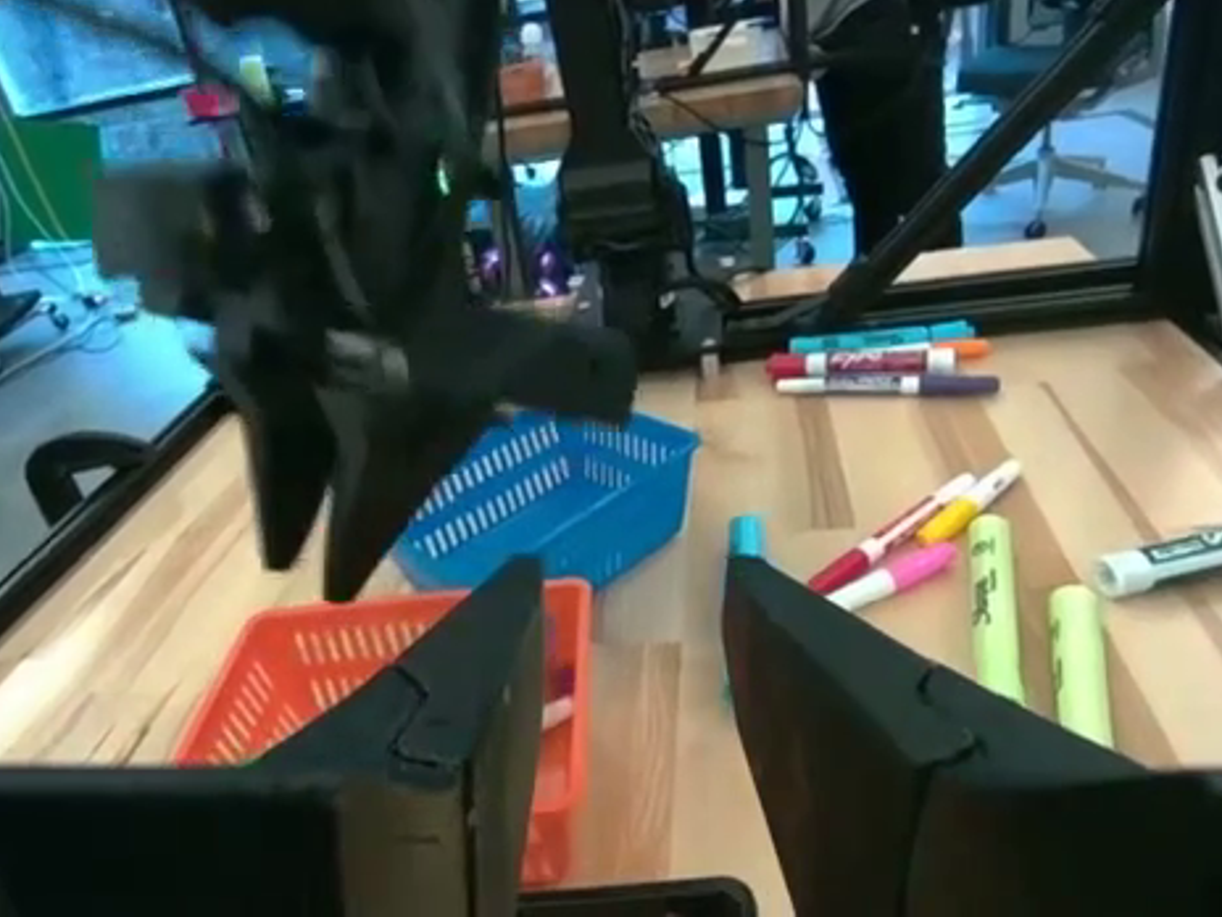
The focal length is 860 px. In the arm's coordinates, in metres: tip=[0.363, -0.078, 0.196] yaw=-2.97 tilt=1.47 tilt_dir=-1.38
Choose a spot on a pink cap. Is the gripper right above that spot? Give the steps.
Pink cap: at (920, 562)
Where the gripper would land: below the picture
Offset right in the picture ≈ 0.121 m
Offset up in the picture ≈ 0.243 m
Picture right, in the arm's axes = (cos(yaw), sin(yaw)) = (cos(-2.97), sin(-2.97)) = (-0.985, -0.171)
Picture up, in the arm's axes = (-sin(yaw), cos(yaw)) = (0.171, -0.985)
Move = offset right · picture right + offset up · picture up = 0.121 · (-0.985, -0.171) + 0.243 · (0.171, -0.985) = (-0.078, -0.260) m
Goal = tip + move = (0.363, -0.078) + (-0.078, -0.260) = (0.285, -0.338) m
Distance to move = √((-0.078)² + (-0.260)²) = 0.271 m
Lined up (within 0.02 m)? 0.271 ≥ 0.02, so no
